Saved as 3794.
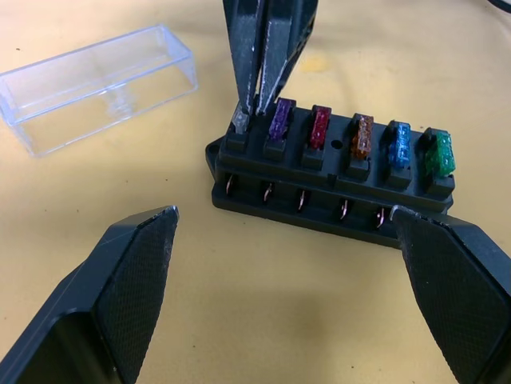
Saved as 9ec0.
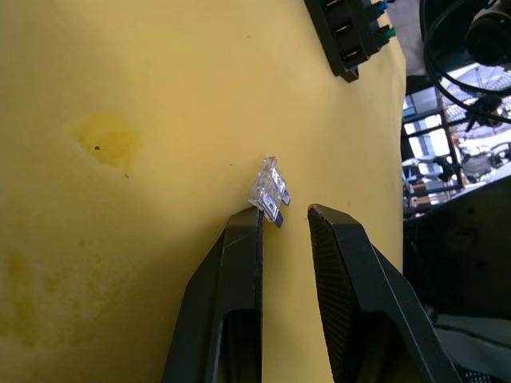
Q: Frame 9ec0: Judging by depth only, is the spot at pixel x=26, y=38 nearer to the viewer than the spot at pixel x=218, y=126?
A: yes
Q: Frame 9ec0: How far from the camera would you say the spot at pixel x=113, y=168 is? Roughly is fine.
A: approximately 7 cm
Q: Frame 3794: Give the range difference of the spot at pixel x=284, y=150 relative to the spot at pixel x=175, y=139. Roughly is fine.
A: approximately -4 cm
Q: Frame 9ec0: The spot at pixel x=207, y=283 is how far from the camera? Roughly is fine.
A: approximately 7 cm
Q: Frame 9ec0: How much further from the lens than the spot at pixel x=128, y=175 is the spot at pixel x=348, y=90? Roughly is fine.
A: approximately 15 cm
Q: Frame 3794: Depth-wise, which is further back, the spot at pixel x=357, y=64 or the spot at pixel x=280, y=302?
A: the spot at pixel x=357, y=64
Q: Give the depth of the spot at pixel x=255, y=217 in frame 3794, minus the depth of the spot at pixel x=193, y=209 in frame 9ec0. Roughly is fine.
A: 5 cm
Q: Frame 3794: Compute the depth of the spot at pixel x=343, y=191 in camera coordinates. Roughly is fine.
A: approximately 13 cm
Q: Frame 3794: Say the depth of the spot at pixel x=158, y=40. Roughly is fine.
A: approximately 19 cm
